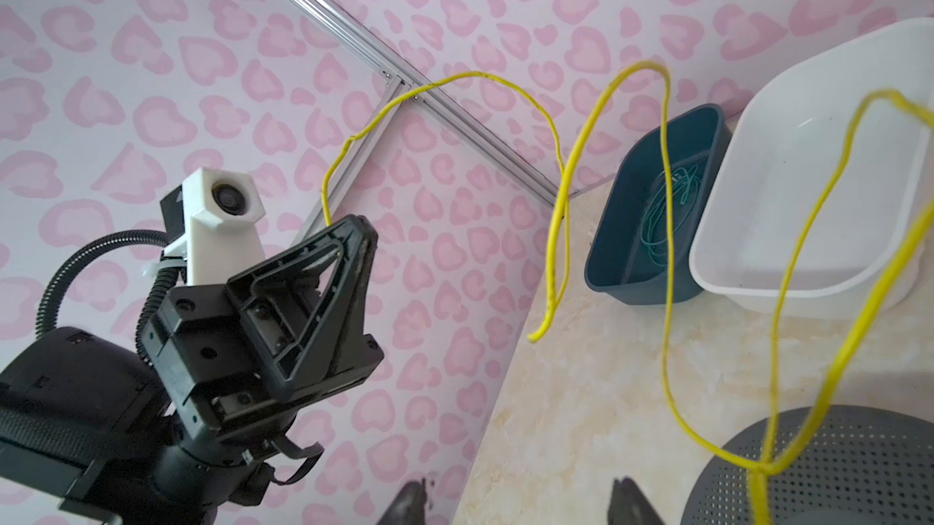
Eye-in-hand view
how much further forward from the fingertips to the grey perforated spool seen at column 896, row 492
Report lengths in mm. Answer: ~72 millimetres.
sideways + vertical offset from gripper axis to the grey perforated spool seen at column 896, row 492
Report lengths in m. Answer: 0.20 metres to the right, 0.10 metres down.
